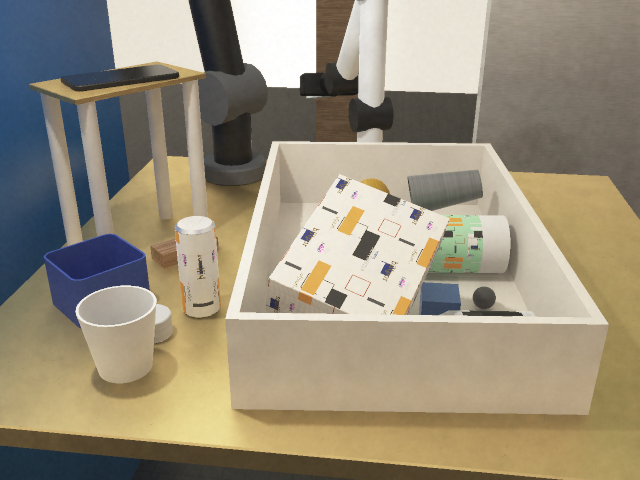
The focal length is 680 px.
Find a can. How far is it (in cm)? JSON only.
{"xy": [198, 266], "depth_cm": 89.1}
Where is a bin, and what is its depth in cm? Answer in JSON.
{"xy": [90, 264], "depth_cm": 99.3}
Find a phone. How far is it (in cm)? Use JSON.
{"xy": [118, 77], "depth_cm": 99.1}
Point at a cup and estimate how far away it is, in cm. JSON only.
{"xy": [119, 342], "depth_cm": 76.8}
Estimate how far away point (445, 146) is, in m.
1.233
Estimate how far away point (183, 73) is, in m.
1.054
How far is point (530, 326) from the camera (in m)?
0.707
